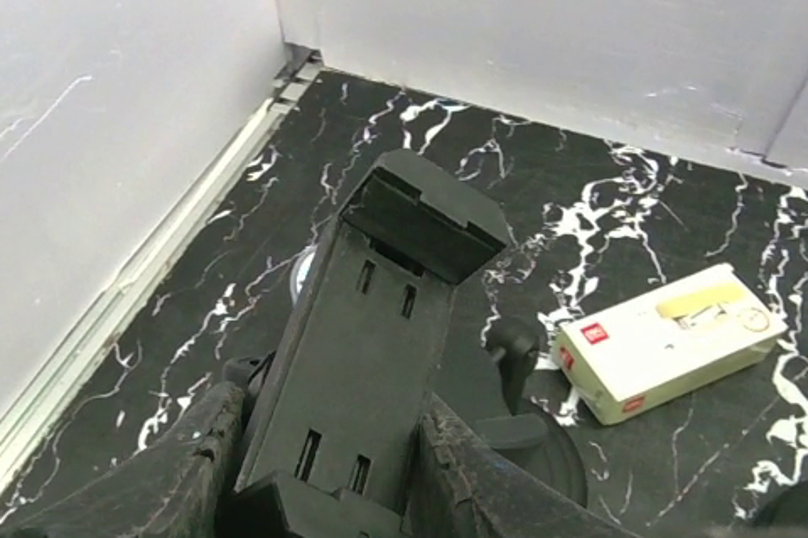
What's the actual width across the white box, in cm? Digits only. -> 5.9
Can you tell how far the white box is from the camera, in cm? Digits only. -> 40.4
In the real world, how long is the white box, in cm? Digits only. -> 11.8
